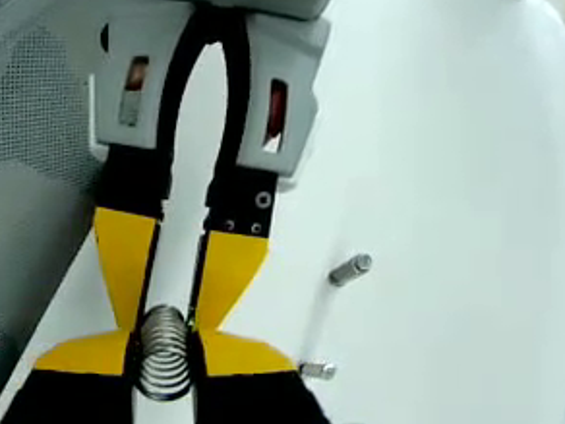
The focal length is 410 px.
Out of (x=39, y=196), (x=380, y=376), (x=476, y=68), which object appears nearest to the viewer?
(x=39, y=196)

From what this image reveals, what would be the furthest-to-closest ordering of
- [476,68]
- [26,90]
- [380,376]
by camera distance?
[476,68], [380,376], [26,90]

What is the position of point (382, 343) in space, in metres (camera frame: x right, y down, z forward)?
(0.092, 0.115, 0.340)

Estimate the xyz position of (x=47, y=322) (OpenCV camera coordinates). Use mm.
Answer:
(-179, 96, 280)

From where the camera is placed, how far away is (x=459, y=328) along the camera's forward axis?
361 millimetres

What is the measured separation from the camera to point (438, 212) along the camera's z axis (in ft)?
1.30

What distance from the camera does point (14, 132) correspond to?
261mm

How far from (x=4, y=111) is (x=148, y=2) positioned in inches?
7.86

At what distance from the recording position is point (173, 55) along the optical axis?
0.435 feet

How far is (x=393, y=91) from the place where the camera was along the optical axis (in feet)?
1.44

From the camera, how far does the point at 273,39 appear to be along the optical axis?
141 mm

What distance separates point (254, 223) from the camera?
138 millimetres

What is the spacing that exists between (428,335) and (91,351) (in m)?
0.33

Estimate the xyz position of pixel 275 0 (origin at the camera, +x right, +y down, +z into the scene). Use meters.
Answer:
(0.001, -0.072, 0.129)

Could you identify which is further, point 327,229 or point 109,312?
point 327,229

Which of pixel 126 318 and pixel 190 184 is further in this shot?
pixel 190 184

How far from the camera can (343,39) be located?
453 mm

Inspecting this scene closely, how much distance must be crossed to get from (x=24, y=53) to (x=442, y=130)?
424 millimetres

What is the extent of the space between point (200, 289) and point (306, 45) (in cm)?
9.5

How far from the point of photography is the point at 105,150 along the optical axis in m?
0.13

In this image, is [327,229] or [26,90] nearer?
[26,90]

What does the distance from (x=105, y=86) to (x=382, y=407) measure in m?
0.33

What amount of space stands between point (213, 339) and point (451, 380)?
0.32 m
